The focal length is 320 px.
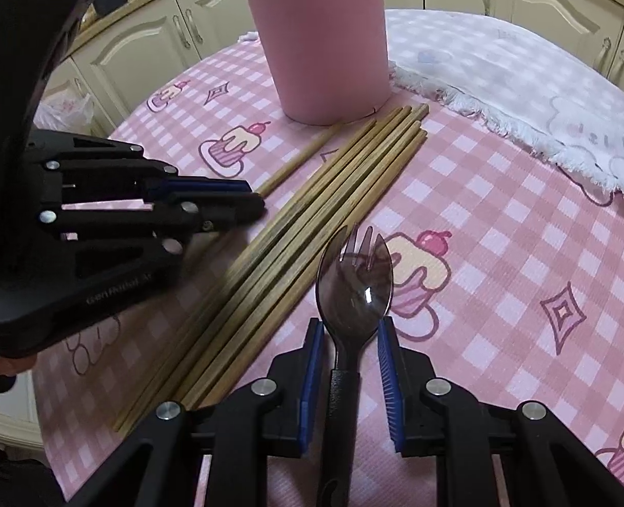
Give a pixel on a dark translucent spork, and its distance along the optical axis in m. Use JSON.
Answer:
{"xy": [353, 287], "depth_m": 0.134}

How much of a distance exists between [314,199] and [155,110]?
0.228 metres

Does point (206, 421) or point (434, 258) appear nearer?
point (206, 421)

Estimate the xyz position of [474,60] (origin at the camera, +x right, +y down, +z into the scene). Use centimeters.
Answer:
(13.1, -16.4, 20.5)

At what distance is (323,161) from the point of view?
0.180 meters

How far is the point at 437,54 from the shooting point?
0.217 metres

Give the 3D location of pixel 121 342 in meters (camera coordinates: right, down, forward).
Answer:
(-0.110, 0.050, 0.152)

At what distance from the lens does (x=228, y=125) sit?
0.220 meters

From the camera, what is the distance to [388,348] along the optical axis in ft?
0.324

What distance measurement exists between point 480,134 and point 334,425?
0.178m

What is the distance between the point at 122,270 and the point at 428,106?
0.193 metres

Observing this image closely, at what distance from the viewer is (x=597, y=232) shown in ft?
0.385

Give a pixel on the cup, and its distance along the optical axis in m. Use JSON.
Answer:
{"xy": [323, 35], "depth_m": 0.140}

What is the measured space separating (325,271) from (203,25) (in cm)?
108.7

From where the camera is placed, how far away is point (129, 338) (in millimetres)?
152

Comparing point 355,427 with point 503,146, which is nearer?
point 355,427

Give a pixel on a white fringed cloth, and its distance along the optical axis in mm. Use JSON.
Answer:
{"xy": [579, 86], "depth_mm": 170}

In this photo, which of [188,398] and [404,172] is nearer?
[188,398]

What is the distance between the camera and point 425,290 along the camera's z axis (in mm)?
130

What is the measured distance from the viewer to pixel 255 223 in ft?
0.553
